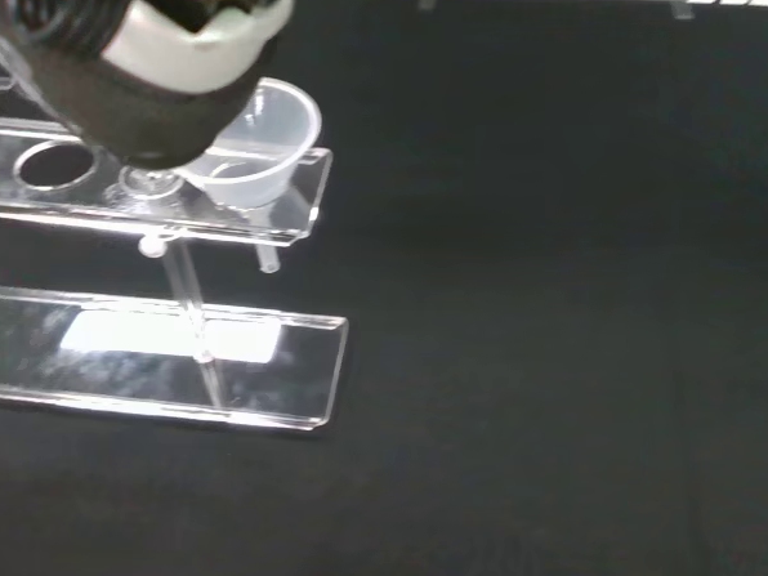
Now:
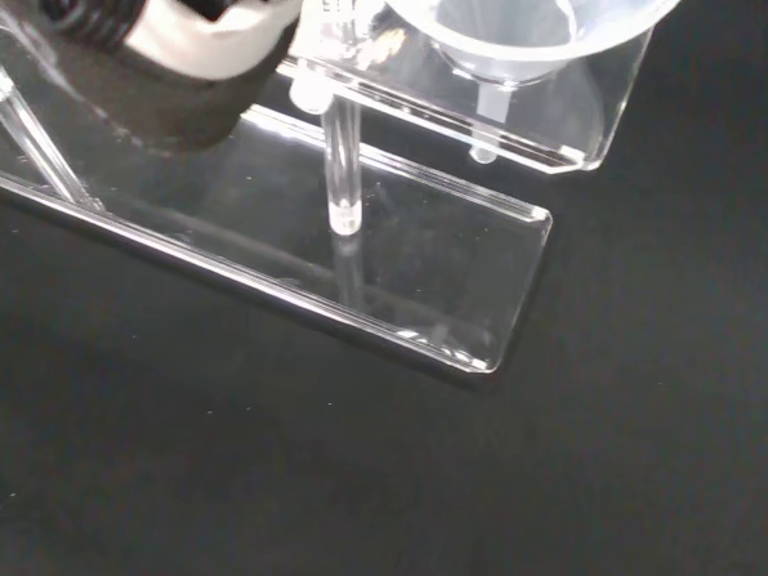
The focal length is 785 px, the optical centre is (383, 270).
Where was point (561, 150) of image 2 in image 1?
[288, 231]
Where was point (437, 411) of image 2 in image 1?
[291, 459]
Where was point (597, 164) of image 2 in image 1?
[307, 233]
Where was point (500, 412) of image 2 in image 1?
[335, 449]
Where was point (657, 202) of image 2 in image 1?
[414, 297]
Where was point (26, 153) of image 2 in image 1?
out of view
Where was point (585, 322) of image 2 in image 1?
[382, 379]
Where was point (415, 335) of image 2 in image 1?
[268, 414]
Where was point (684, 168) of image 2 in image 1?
[427, 273]
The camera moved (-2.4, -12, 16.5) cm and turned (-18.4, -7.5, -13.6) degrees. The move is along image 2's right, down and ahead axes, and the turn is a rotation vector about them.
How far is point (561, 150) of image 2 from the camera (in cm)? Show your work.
Match in image 1: (288, 231)
Lens distortion: small
With the camera's turn undone = (288, 231) rotated by (18.4, 7.5, 13.6) degrees = (432, -43)
Shift in y = -43 - 150 = -193 px
Pixels from centre = -43 - 270 = -313 px
Depth = (focal length * move down - pixels from centre * move ahead) / shift = (785 * (-12) - (-313) * 16.5) / (-193) = (-9420 - (-5164.5)) / (-193) = -4255.5 / (-193) = 22.0 cm
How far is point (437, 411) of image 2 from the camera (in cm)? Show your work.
Match in image 1: (291, 459)
Lens distortion: small
With the camera's turn undone = (291, 459) rotated by (18.4, 7.5, 13.6) degrees = (384, 191)
Shift in y = 191 - 411 = -220 px
Pixels from centre = 191 - 270 = -79 px
Depth = (focal length * move down - pixels from centre * move ahead) / shift = (785 * (-12) - (-79) * 16.5) / (-220) = (-9420 - (-1303.5)) / (-220) = -8116.5 / (-220) = 36.9 cm
